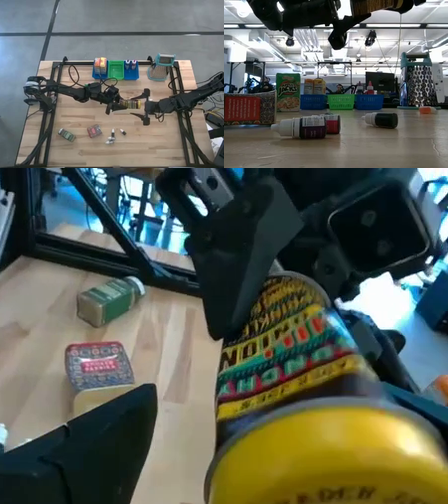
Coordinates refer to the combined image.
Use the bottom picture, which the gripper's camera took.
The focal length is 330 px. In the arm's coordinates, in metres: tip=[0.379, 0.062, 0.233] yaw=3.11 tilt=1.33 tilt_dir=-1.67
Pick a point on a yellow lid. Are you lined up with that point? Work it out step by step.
Yellow lid: at (337, 456)
Going straight down, the gripper lands at: (272, 401)
Gap right in the image ≈ -0.005 m, after correcting for the viewing angle (in raw pixels, the point is right of the landing spot)
Gap up in the image ≈ -0.048 m
Image right, in the arm's axes = (cos(yaw), sin(yaw)) = (cos(3.11), sin(3.11)) = (-1.000, 0.032)
Image up, in the arm's axes = (-sin(yaw), cos(yaw)) = (-0.032, -1.000)
Move = gap right × image right + gap up × image up = -0.005 × (-1.000, 0.032) + (-0.048) × (-0.032, -1.000) = (0.007, 0.048) m
Goal = tip + move = (0.379, 0.062) + (0.007, 0.048) = (0.386, 0.110) m
Length of the move = √(0.007² + 0.048²) = 0.049 m
Lined up (within 0.02 m)? 0.049 ≥ 0.02, so no
